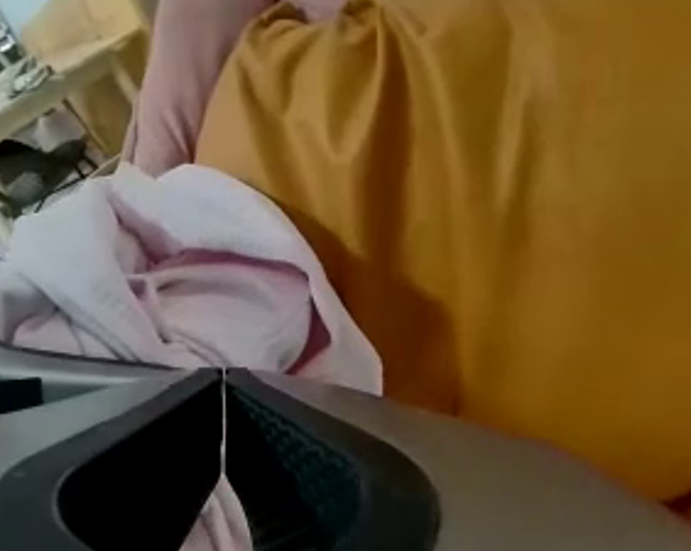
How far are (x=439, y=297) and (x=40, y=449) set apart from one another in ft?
0.662

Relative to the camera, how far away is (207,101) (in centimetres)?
32.1

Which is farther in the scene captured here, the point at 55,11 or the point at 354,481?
the point at 55,11

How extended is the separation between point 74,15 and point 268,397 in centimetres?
172.0

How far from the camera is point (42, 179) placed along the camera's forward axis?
101.3 cm

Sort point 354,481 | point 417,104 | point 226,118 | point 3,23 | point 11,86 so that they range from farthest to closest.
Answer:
point 3,23
point 11,86
point 226,118
point 417,104
point 354,481

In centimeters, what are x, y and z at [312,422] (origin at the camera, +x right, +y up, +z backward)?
(-0.6, -3.3, -8.5)

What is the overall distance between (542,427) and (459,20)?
23.3 cm

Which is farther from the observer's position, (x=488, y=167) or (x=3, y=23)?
(x=3, y=23)

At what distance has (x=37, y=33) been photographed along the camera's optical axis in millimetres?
1274

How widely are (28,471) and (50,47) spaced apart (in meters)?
2.300

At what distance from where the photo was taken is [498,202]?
0.644ft

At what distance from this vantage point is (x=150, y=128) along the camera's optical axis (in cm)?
31.9

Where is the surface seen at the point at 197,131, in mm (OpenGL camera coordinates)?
(-144, 142, -326)

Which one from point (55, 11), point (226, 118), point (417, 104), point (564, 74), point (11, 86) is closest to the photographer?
point (564, 74)

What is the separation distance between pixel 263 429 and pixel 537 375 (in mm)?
169

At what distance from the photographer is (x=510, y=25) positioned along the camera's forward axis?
17.9 cm

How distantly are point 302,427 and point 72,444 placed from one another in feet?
0.158

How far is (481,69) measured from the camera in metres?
0.187

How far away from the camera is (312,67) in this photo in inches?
9.33

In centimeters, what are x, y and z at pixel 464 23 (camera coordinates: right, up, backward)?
(7.8, 14.0, -18.8)

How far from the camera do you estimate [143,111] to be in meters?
0.320

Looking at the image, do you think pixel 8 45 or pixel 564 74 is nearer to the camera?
pixel 564 74
